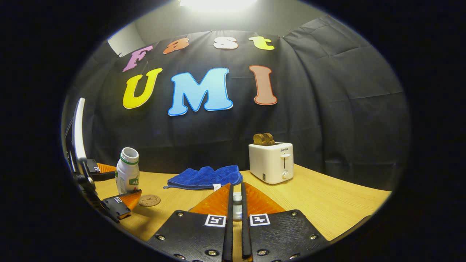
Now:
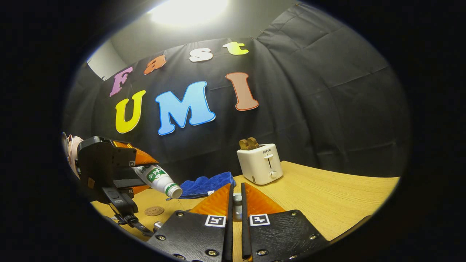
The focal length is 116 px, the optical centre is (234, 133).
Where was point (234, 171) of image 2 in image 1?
[241, 165]
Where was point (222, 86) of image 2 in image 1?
[244, 76]
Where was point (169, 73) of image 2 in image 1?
[191, 55]
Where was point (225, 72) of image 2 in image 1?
[248, 63]
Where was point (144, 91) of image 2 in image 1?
[160, 69]
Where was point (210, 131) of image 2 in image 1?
[224, 119]
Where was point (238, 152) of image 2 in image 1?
[250, 146]
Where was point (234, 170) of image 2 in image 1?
[241, 164]
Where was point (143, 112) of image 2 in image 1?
[155, 90]
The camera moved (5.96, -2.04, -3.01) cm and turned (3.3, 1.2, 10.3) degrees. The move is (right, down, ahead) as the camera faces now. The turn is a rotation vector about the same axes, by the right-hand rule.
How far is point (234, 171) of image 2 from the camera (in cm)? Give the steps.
Match in image 1: (241, 165)
Lens distortion: too large to triangulate
Depth ≈ 66.2 cm
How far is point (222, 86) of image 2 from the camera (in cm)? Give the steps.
Match in image 1: (244, 76)
Lens distortion: too large to triangulate
Depth ≈ 74.5 cm
